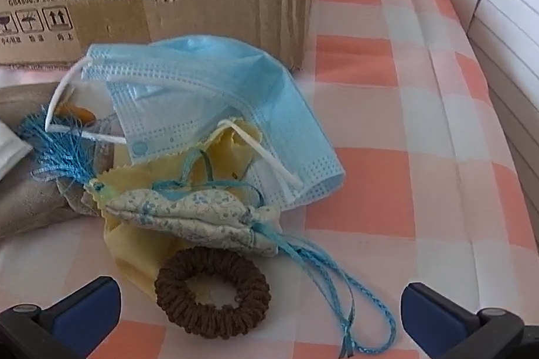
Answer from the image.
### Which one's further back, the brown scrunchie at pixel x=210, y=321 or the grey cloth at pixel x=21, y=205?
grey cloth

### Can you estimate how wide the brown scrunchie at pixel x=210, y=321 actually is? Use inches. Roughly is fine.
2

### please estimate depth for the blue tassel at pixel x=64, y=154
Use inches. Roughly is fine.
8

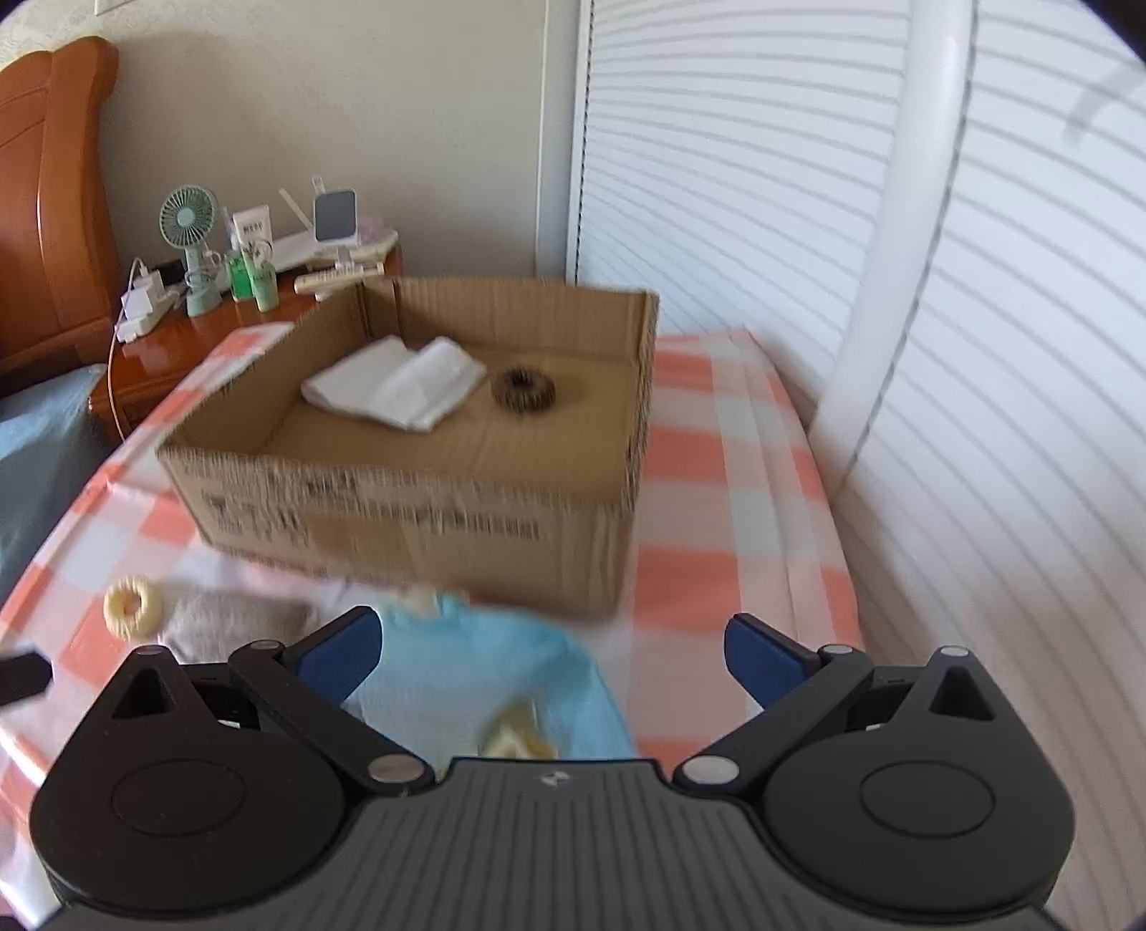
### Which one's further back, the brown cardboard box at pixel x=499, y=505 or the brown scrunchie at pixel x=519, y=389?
brown scrunchie

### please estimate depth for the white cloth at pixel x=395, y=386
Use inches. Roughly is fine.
14

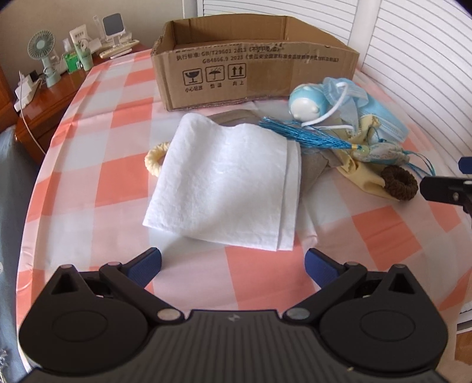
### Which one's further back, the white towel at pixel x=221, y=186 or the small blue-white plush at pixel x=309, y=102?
small blue-white plush

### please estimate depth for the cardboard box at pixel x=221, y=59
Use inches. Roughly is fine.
8

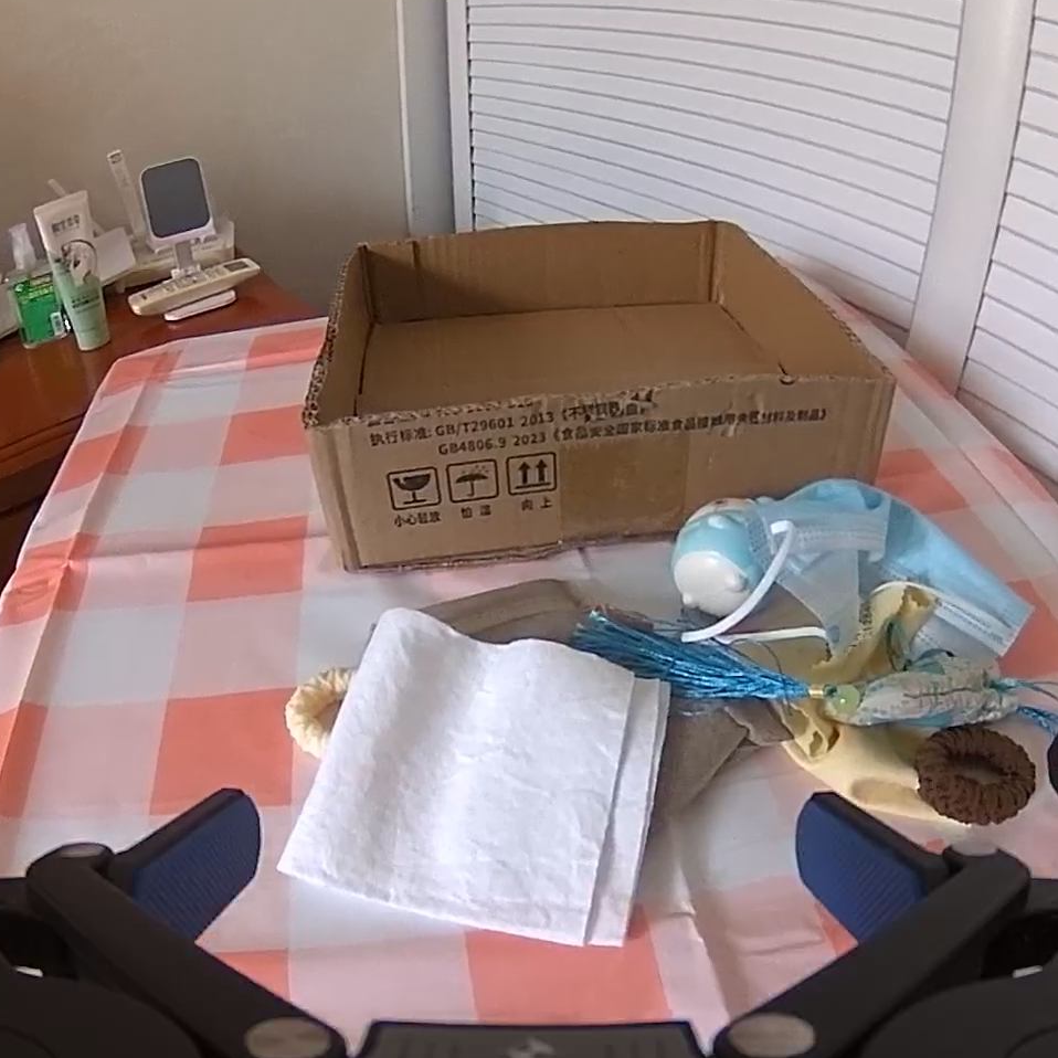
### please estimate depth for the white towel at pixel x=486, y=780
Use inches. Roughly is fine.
10

